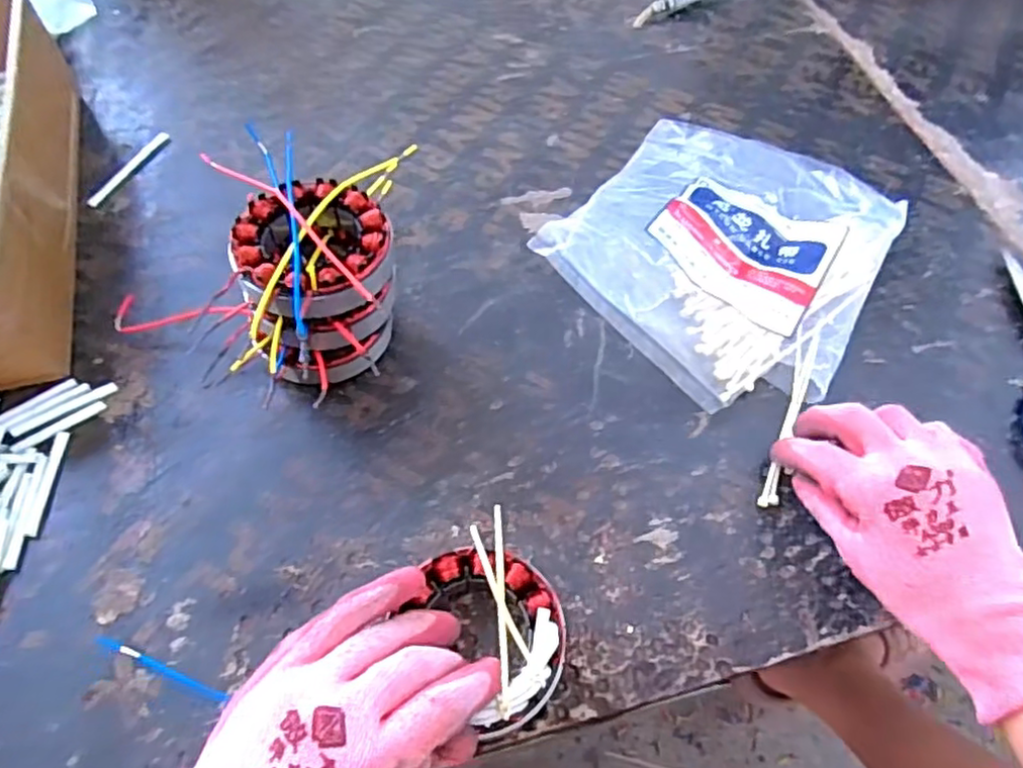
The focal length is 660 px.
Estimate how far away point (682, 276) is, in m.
0.424
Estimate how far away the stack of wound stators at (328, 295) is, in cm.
40.1
